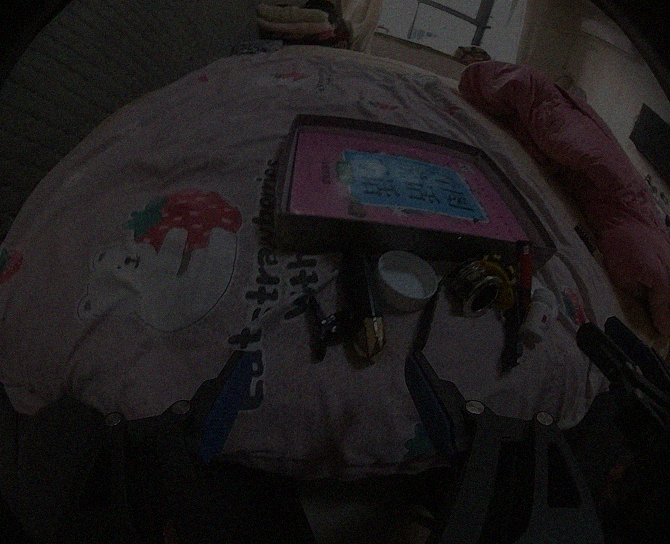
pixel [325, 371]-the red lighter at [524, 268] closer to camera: Pixel [325, 371].
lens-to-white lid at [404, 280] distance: 0.20 m.
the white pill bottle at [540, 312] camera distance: 0.17 m.
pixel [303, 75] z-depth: 0.52 m.
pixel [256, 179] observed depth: 0.25 m.
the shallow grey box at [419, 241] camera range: 0.20 m.
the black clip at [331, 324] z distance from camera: 0.17 m.
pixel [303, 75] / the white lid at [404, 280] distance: 0.66 m.
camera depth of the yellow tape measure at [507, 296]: 0.19 m.
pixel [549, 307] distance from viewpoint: 0.17 m.
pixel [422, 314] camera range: 0.19 m.
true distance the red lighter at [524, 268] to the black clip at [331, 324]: 0.18 m.
